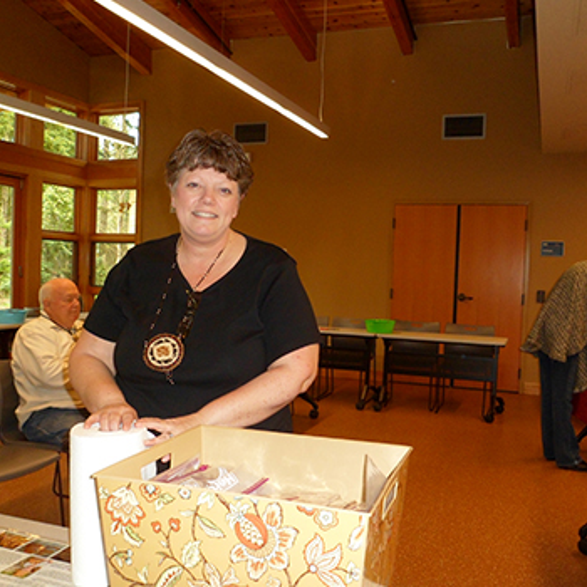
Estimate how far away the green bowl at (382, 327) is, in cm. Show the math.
Opposite edges: (365, 324), (395, 324)
True size ~ 32.9 cm
Size in the image = 395 - 365 = 30 px
Focal length ~ 600 px
Distance from the camera = focal length * true size / size in the image = 600 * 32.9 / 30 = 658.0 cm
